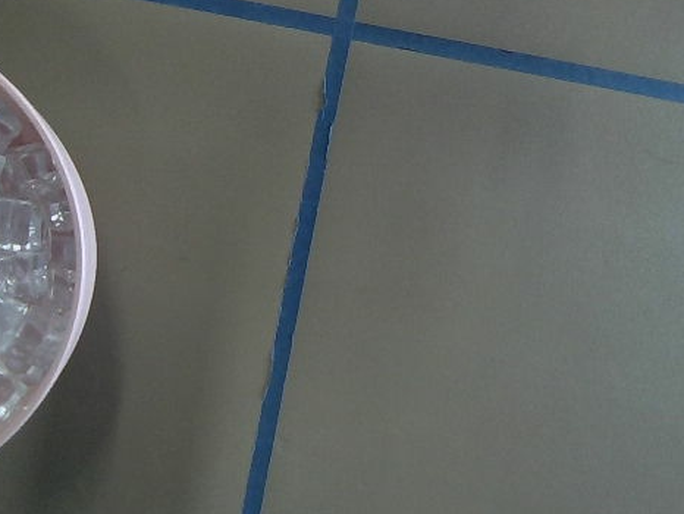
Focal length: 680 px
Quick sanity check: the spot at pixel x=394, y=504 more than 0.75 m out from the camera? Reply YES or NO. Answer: NO
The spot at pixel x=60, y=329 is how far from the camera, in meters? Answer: That's 0.31 m.
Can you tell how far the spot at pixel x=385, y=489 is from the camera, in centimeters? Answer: It's about 38 cm away.
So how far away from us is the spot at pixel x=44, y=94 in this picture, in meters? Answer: Looks like 0.36 m.
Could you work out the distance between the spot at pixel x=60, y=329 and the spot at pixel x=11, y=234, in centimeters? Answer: Straight line: 5 cm.
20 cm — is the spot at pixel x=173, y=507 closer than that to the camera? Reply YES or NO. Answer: NO
